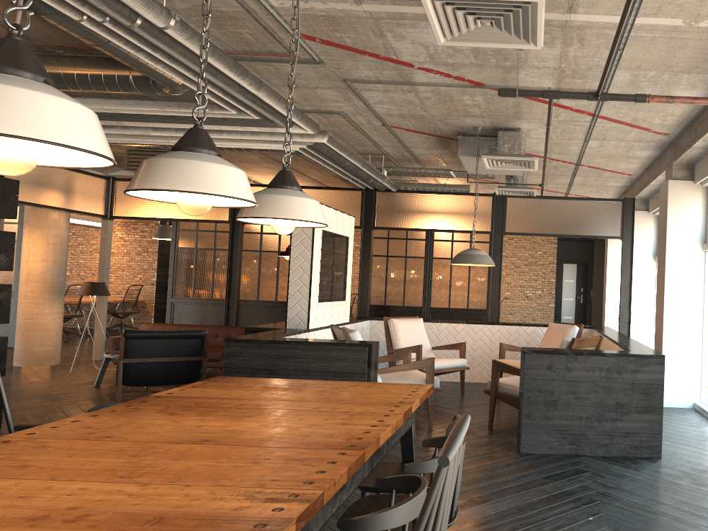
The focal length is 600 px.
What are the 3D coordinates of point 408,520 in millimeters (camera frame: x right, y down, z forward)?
(150, 698, 1670)

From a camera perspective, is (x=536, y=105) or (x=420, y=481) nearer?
(x=420, y=481)

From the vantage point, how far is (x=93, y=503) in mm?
1620

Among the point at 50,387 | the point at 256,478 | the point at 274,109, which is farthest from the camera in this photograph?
the point at 50,387

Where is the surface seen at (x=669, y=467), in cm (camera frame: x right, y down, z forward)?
(231, 154, 405)

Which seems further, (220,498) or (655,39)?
(655,39)

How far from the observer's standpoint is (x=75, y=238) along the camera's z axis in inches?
640

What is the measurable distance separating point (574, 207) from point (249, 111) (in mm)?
5025

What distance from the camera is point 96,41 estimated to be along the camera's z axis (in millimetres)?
4423

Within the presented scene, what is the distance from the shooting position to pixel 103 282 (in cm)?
949

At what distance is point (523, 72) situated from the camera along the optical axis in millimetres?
4765

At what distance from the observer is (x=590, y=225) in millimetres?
8441

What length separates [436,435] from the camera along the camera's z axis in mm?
5279

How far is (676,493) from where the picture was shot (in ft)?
11.5

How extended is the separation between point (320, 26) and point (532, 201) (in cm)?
514

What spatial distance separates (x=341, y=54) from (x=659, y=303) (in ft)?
14.8

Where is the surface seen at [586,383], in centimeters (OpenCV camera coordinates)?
(180, 95, 448)

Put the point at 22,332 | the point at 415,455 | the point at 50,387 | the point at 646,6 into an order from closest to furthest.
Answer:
1. the point at 415,455
2. the point at 646,6
3. the point at 50,387
4. the point at 22,332

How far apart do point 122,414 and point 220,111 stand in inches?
143

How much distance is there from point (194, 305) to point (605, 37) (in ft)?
28.9

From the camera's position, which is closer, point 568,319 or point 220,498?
point 220,498

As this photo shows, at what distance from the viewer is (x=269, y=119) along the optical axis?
5.93 meters

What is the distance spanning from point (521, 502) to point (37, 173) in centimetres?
797
